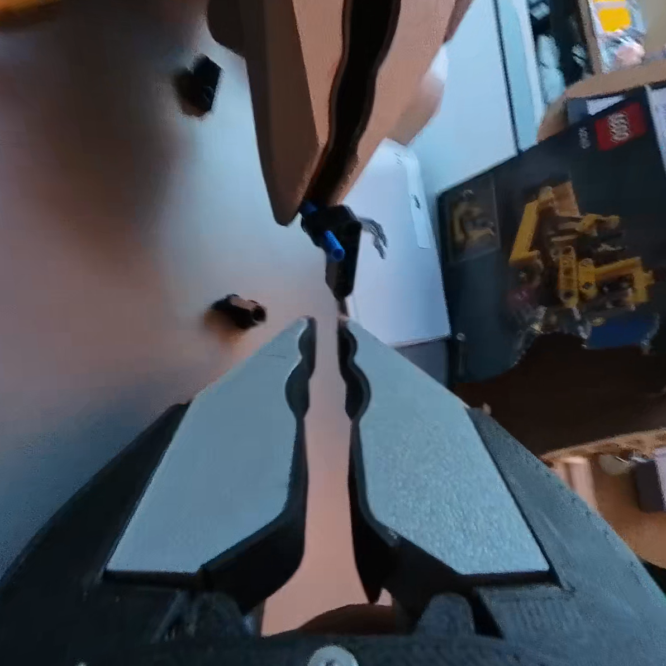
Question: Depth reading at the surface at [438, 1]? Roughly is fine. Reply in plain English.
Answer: Close to 5 inches.

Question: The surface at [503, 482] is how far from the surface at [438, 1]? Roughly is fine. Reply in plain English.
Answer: They're about 5 inches apart.

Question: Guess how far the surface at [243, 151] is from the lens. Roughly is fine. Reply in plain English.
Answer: I'd estimate 7 inches.

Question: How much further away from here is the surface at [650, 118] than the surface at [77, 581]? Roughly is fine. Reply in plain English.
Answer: The surface at [650, 118] is 7 inches farther back.

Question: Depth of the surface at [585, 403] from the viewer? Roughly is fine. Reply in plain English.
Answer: Somewhere near 9 inches.

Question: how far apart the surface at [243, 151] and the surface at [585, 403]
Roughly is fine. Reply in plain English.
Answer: 8 inches or so.

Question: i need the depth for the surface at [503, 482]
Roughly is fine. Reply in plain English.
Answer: Its depth is about 3 inches.

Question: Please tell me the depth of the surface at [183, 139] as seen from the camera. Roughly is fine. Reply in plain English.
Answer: Somewhere near 6 inches.

